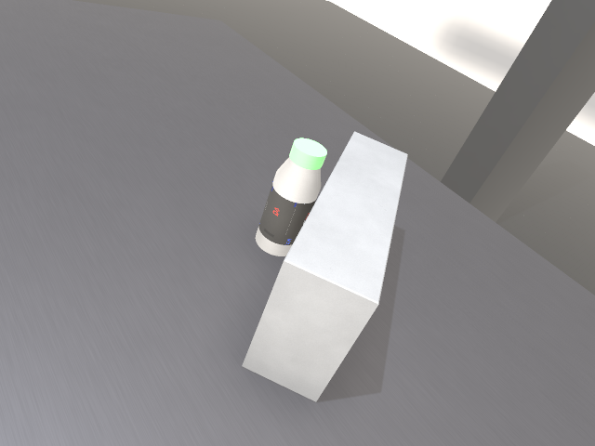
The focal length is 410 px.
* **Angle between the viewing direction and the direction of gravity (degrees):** 55
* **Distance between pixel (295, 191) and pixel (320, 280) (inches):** 5.3
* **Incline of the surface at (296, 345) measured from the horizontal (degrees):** 90
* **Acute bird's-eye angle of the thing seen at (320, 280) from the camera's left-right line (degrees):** 72
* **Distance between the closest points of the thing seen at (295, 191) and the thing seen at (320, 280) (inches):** 0.2
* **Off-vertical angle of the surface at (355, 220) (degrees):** 90
